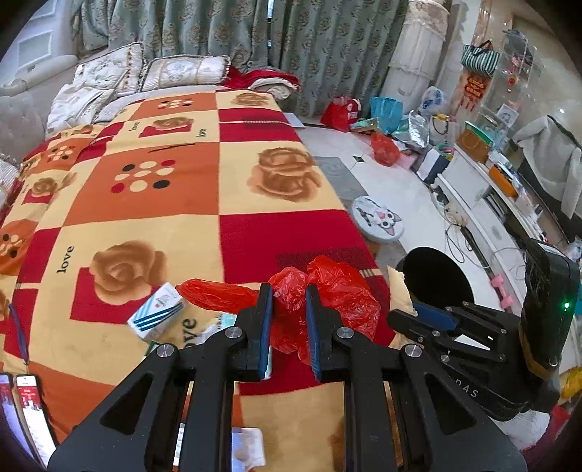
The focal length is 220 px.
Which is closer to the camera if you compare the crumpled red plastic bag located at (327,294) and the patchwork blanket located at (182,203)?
the crumpled red plastic bag
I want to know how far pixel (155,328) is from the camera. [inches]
about 7.6 in
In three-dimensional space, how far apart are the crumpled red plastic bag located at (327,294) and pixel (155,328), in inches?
about 7.4 in
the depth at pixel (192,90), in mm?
about 1075 mm
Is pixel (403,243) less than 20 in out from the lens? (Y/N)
N
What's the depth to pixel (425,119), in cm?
about 156.1 cm
